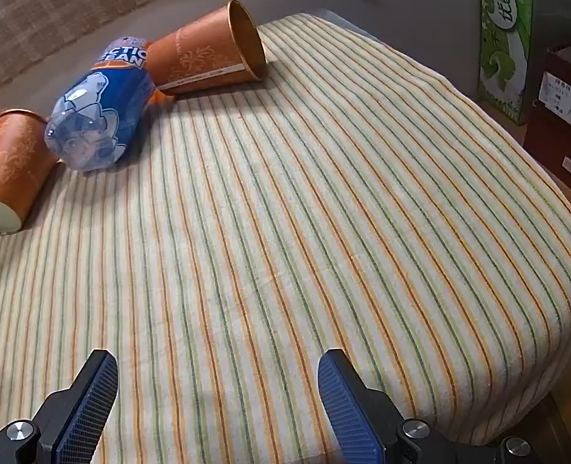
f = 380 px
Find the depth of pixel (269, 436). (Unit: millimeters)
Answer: around 127 mm
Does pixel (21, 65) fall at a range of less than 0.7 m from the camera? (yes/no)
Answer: yes
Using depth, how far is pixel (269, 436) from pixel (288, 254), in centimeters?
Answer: around 8.5 cm
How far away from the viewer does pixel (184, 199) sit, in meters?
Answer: around 0.219 m
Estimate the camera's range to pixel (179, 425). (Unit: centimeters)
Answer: around 13.3 cm
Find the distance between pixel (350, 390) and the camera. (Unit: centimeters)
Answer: around 9.3 cm
